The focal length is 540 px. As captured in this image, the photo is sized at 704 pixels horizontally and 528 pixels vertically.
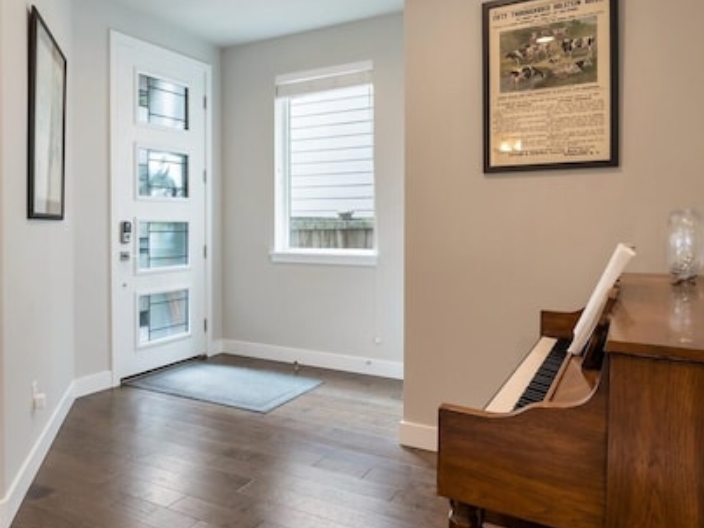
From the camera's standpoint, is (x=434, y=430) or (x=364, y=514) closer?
(x=364, y=514)

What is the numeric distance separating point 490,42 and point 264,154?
2453 mm

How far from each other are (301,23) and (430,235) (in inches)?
91.7

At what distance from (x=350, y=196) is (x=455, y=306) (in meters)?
1.81

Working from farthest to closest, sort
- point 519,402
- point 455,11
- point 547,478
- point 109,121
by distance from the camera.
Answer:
point 109,121 → point 455,11 → point 519,402 → point 547,478

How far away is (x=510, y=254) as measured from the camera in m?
2.64

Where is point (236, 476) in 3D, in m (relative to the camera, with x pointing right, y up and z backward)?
(-0.54, -0.97, -2.53)

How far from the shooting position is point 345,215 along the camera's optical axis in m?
4.35

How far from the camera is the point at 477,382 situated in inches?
108

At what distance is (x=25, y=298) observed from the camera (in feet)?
7.70

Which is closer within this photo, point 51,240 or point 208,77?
point 51,240

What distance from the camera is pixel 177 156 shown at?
4304mm

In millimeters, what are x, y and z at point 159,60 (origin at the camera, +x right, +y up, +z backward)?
(-1510, 1597, -4037)

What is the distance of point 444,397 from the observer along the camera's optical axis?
9.32ft

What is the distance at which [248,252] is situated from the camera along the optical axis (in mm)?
4722

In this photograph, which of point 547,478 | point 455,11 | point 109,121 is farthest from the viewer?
point 109,121

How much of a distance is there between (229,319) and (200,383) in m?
1.02

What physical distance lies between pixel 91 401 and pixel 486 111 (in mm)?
3015

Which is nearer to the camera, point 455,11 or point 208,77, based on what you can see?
point 455,11

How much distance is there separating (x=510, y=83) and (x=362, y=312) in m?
2.24

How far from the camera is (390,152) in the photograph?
13.3 ft

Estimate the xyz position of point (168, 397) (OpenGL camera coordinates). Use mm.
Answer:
(-1235, -887, -3609)

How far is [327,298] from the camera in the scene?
4.41 m
